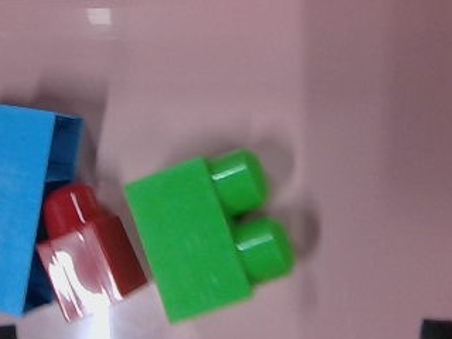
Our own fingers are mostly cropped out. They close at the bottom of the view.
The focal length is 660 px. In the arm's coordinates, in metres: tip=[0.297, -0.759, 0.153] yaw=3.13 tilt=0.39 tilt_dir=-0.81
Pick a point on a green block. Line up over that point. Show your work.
Green block: at (209, 259)
Spot straight below the gripper: (278, 281)
Error right in the image ~ -0.028 m
Error up in the image ~ 0.010 m
Image right, in the arm's axes = (cos(yaw), sin(yaw)) = (cos(3.13), sin(3.13)) = (-1.000, 0.012)
Image up, in the arm's axes = (-sin(yaw), cos(yaw)) = (-0.012, -1.000)
Move = error right * image right + error up * image up = -0.028 * (-1.000, 0.012) + 0.010 * (-0.012, -1.000) = (0.028, -0.010) m
Goal = tip + move = (0.297, -0.759) + (0.028, -0.010) = (0.325, -0.769) m
Length of the move = sqrt(0.028**2 + (-0.010)**2) = 0.030 m
Lined up already (within 0.02 m)? 0.030 >= 0.02, so no
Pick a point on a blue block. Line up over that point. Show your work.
Blue block: at (24, 149)
Spot straight below the gripper: (278, 281)
Error right in the image ~ -0.113 m
Error up in the image ~ 0.060 m
Image right, in the arm's axes = (cos(yaw), sin(yaw)) = (cos(3.13), sin(3.13)) = (-1.000, 0.012)
Image up, in the arm's axes = (-sin(yaw), cos(yaw)) = (-0.012, -1.000)
Move = error right * image right + error up * image up = -0.113 * (-1.000, 0.012) + 0.060 * (-0.012, -1.000) = (0.112, -0.061) m
Goal = tip + move = (0.297, -0.759) + (0.112, -0.061) = (0.409, -0.820) m
Length of the move = sqrt(0.112**2 + (-0.061)**2) = 0.128 m
Lined up already (within 0.02 m)? 0.128 >= 0.02, so no
